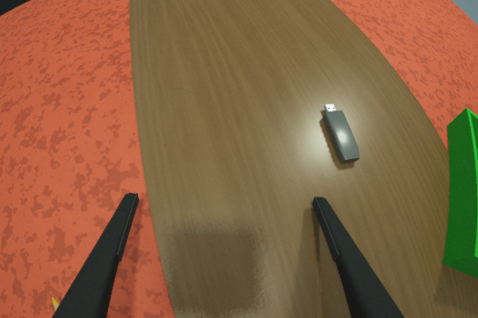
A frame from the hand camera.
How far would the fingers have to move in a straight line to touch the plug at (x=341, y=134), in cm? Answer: Right now, the plug at (x=341, y=134) is 8.1 centimeters from the gripper tips.
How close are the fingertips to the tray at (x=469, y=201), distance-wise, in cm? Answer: Straight-line range from the fingertips to the tray at (x=469, y=201): 16.1 centimeters.
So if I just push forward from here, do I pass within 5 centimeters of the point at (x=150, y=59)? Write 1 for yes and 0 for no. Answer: 0
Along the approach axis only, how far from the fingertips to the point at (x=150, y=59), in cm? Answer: Projected onto the approach axis, the distance from the fingertips to the point at (x=150, y=59) comes to 10.1 centimeters.
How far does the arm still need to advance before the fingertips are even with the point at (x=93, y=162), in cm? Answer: Ignoring sideways offset, the point at (x=93, y=162) is ahead of the fingertips along the tool axis by 2.5 centimeters.
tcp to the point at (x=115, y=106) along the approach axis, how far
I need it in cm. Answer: To be level with the point at (x=115, y=106), the gripper must still advance 6.2 centimeters.
